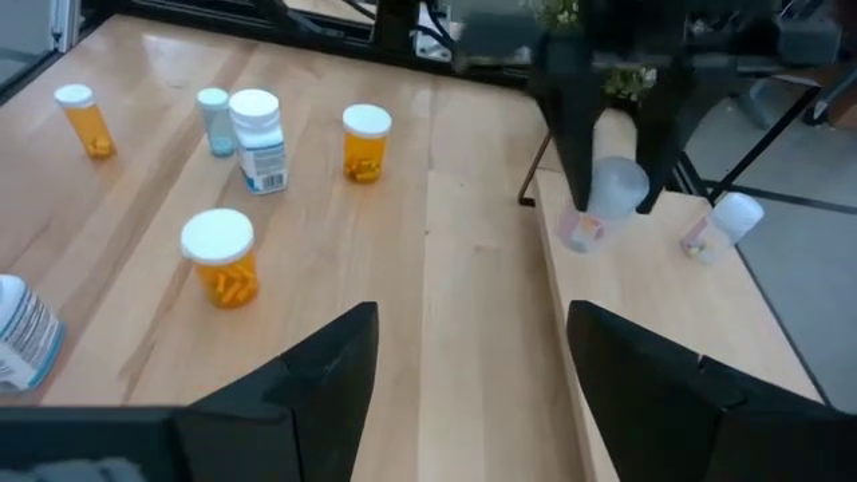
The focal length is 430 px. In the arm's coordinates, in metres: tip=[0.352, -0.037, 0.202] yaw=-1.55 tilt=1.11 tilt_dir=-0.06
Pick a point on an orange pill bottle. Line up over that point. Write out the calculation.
Orange pill bottle: at (218, 229)
Where the gripper would land: below the image
Error right in the image ≈ -0.133 m
Error up in the image ≈ 0.142 m
Image right, in the arm's axes = (cos(yaw), sin(yaw)) = (cos(-1.55), sin(-1.55)) = (0.021, -1.000)
Image up, in the arm's axes = (-sin(yaw), cos(yaw)) = (1.000, 0.021)
Move = error right × image right + error up × image up = -0.133 × (0.021, -1.000) + 0.142 × (1.000, 0.021) = (0.139, 0.136) m
New position = tip + move = (0.352, -0.037) + (0.139, 0.136) = (0.491, 0.099) m
Distance to move = √(0.139² + 0.136²) = 0.194 m
Lined up before moving (within 0.02 m)? 0.194 ≥ 0.02, so no
